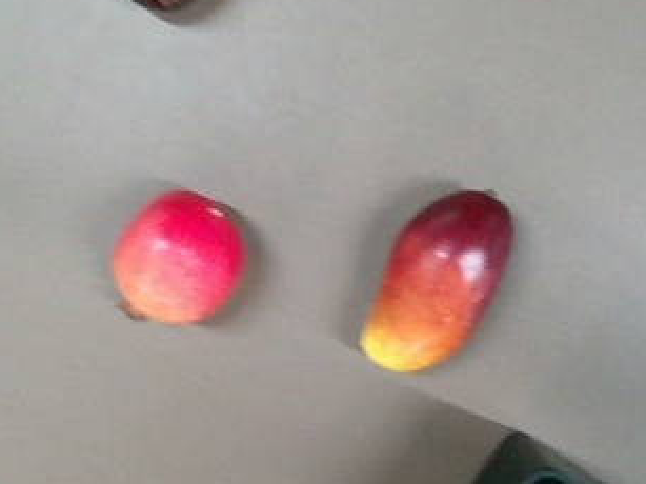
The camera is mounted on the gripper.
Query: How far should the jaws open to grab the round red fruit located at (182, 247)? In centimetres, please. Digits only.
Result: 7.3
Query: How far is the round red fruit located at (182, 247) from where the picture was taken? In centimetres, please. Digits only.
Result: 46.4
